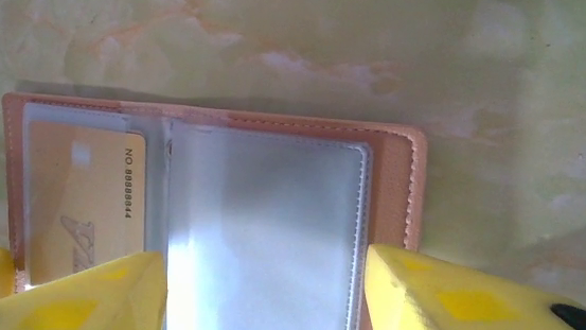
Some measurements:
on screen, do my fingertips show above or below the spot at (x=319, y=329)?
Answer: Above.
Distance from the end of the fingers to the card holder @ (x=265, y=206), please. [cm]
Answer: 3.6cm.
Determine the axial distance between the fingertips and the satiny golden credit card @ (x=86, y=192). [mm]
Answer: 56mm.
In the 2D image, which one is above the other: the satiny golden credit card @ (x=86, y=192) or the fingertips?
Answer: The satiny golden credit card @ (x=86, y=192).
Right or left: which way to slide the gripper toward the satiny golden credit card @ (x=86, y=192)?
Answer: Left.
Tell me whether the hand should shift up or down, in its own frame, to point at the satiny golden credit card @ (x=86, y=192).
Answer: Down.
